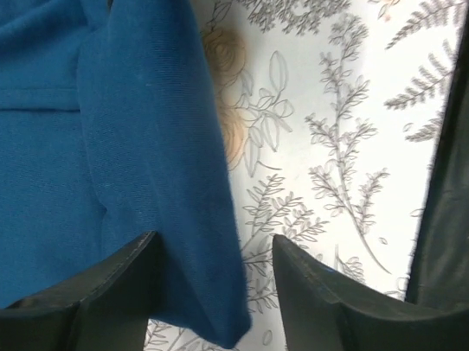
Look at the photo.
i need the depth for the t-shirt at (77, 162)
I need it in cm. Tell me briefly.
Somewhere near 16.7 cm.
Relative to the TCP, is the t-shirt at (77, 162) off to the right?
no
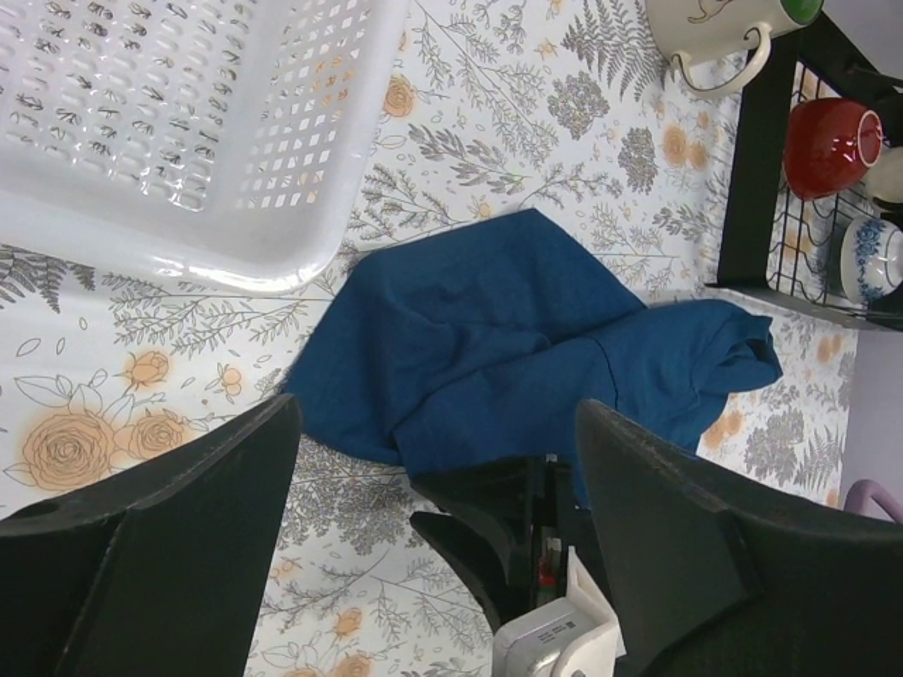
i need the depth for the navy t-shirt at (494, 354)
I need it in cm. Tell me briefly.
Somewhere near 41.4 cm.
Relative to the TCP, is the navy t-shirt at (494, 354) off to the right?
yes
